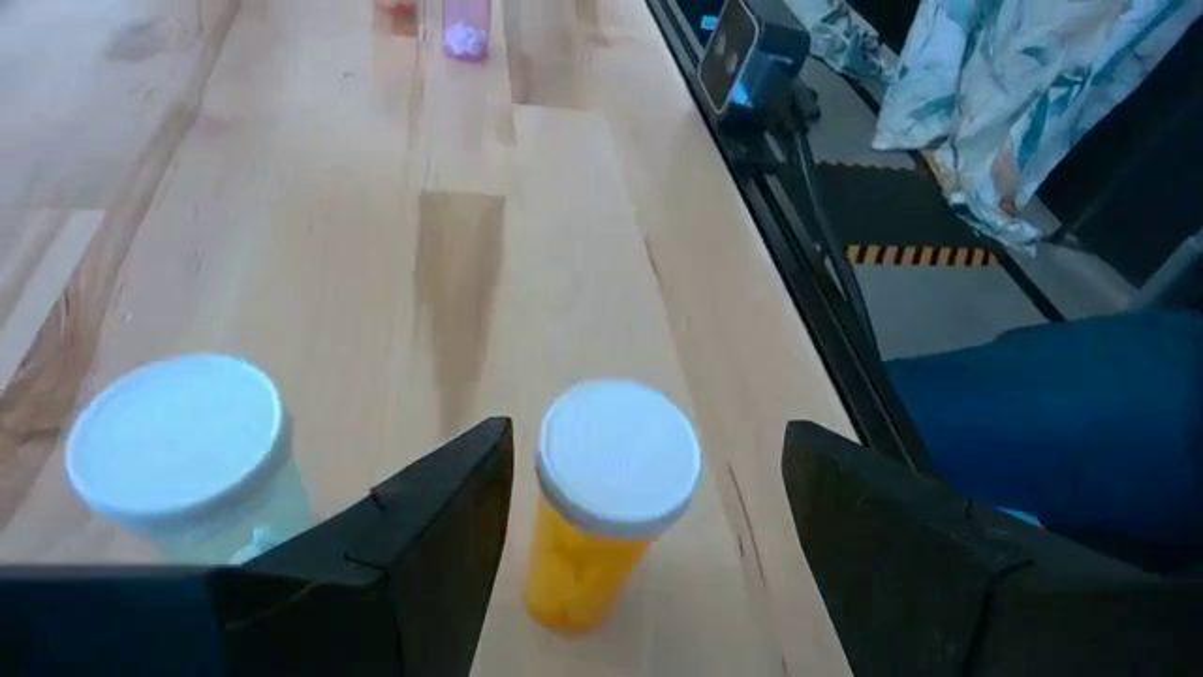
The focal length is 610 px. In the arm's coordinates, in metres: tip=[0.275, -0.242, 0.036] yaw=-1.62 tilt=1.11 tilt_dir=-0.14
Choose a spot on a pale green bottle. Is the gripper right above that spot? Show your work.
Pale green bottle: at (179, 461)
Where the gripper would land: (661, 449)
Error right in the image ≈ -0.071 m
Error up in the image ≈ -0.017 m
Image right, in the arm's axes = (cos(yaw), sin(yaw)) = (cos(-1.62), sin(-1.62)) = (-0.049, -0.999)
Image up, in the arm's axes = (-sin(yaw), cos(yaw)) = (0.999, -0.049)
Move = error right × image right + error up × image up = -0.071 × (-0.049, -0.999) + (-0.017) × (0.999, -0.049) = (-0.014, 0.072) m
Goal = tip + move = (0.275, -0.242) + (-0.014, 0.072) = (0.261, -0.170) m
Length of the move = √((-0.014)² + 0.072²) = 0.073 m
Lined up (within 0.02 m)? 0.073 ≥ 0.02, so no
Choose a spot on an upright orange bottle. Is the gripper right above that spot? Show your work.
Upright orange bottle: at (617, 499)
Where the gripper would land: (661, 449)
Error right in the image ≈ -0.009 m
Error up in the image ≈ -0.015 m
Image right, in the arm's axes = (cos(yaw), sin(yaw)) = (cos(-1.62), sin(-1.62)) = (-0.049, -0.999)
Image up, in the arm's axes = (-sin(yaw), cos(yaw)) = (0.999, -0.049)
Move = error right × image right + error up × image up = -0.009 × (-0.049, -0.999) + (-0.015) × (0.999, -0.049) = (-0.015, 0.010) m
Goal = tip + move = (0.275, -0.242) + (-0.015, 0.010) = (0.260, -0.232) m
Length of the move = √((-0.015)² + 0.010²) = 0.018 m
Lined up (within 0.02 m)? 0.018 < 0.02, so yes
